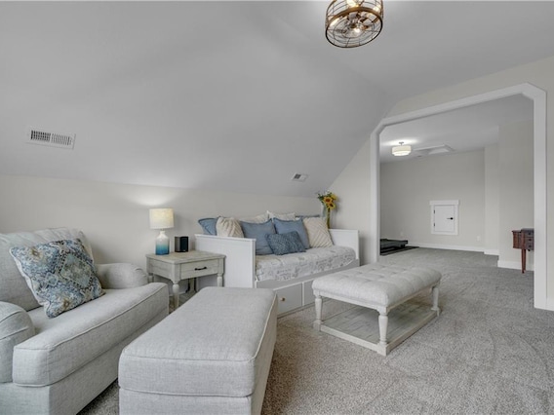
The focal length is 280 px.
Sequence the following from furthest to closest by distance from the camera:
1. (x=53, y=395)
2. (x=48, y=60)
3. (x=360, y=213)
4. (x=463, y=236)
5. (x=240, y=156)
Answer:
1. (x=463, y=236)
2. (x=360, y=213)
3. (x=240, y=156)
4. (x=48, y=60)
5. (x=53, y=395)

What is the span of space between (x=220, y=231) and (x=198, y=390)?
195cm

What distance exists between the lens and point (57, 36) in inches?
64.5

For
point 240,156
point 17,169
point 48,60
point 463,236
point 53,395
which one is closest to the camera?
point 53,395

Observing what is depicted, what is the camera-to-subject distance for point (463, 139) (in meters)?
5.93

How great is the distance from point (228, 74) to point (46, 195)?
1798 millimetres

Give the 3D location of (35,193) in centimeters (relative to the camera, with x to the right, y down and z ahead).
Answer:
(-192, -11, 220)

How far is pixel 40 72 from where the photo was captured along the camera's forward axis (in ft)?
5.66

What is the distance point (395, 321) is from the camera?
2.48 meters

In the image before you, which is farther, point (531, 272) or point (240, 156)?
point (531, 272)

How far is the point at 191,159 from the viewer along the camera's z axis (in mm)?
2909

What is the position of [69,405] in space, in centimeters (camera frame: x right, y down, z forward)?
(-90, 86, 120)

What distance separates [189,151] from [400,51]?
2260 millimetres

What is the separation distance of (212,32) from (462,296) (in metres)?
3.63

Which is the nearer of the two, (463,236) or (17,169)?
(17,169)

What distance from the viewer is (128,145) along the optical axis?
7.97 ft

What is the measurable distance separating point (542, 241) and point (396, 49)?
2417 millimetres

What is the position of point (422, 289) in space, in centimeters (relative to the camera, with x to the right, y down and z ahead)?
(117, 66, 230)

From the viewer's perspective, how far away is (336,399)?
145cm

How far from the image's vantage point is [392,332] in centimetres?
225

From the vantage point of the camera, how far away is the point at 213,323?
1325mm

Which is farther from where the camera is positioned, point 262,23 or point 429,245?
point 429,245

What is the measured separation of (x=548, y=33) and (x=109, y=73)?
3.64 metres
